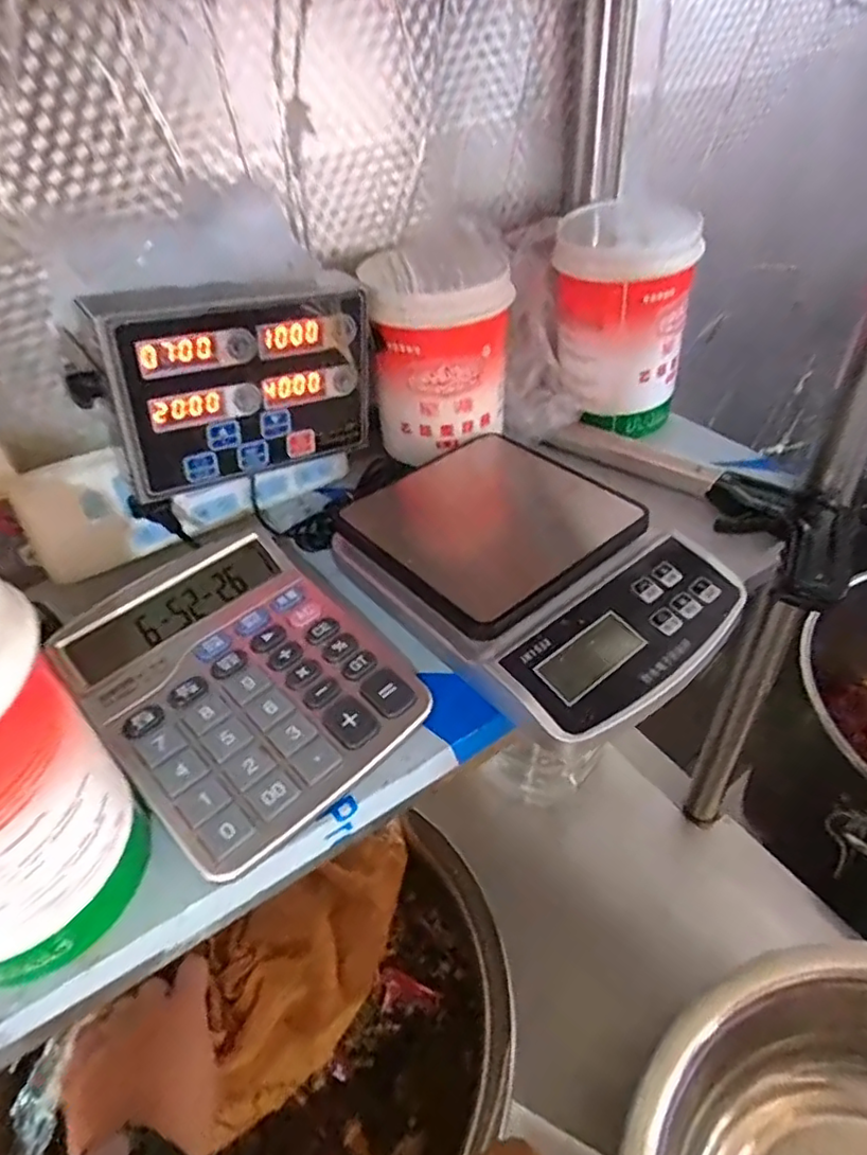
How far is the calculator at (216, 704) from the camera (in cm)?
35.8
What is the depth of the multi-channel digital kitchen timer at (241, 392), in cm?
40.8
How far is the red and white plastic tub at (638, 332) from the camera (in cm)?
52.9
